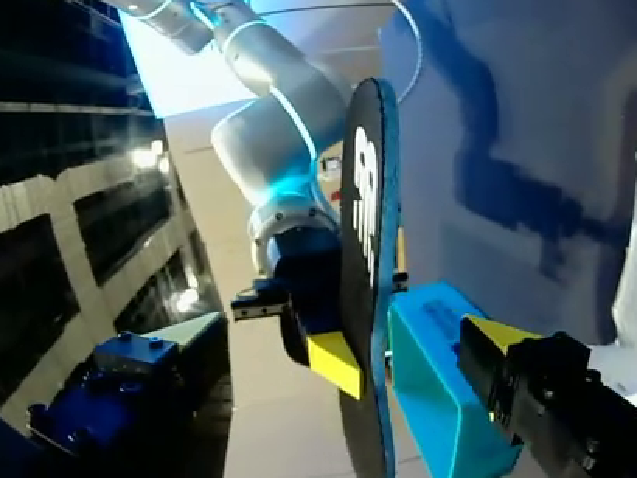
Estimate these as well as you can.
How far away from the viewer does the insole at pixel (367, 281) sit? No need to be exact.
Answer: About 13 centimeters.
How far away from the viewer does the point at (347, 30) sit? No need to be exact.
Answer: About 177 centimeters.
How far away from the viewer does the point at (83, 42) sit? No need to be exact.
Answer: About 318 centimeters.
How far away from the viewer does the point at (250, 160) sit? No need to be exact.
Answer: About 36 centimeters.
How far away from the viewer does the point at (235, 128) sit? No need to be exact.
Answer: About 35 centimeters.
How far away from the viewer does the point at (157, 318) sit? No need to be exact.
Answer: About 526 centimeters.
